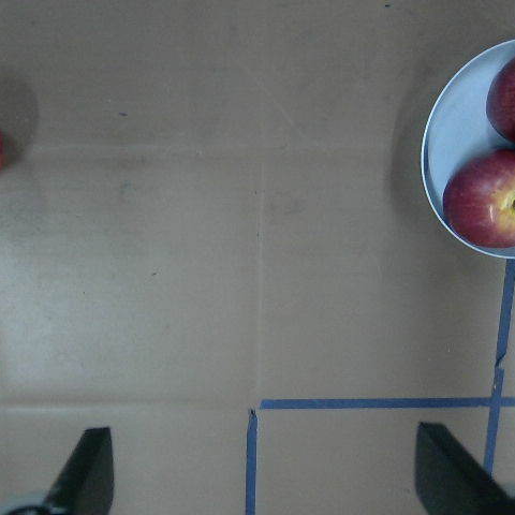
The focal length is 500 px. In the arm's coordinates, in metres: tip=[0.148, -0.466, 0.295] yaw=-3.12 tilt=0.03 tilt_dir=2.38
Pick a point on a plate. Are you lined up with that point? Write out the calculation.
Plate: at (459, 131)
Spot straight below the gripper: (233, 282)
Error right in the image: about 0.199 m
Error up in the image: about 0.129 m
Image right, in the arm's axes = (cos(yaw), sin(yaw)) = (cos(-3.12), sin(-3.12)) = (-1.000, -0.022)
Image up, in the arm's axes = (-sin(yaw), cos(yaw)) = (0.022, -1.000)
Move = error right * image right + error up * image up = 0.199 * (-1.000, -0.022) + 0.129 * (0.022, -1.000) = (-0.196, -0.133) m
Target = tip + move = (0.148, -0.466) + (-0.196, -0.133) = (-0.048, -0.599) m
Length of the move = sqrt((-0.196)^2 + (-0.133)^2) = 0.237 m
Lined up (within 0.02 m)? 0.237 >= 0.02, so no
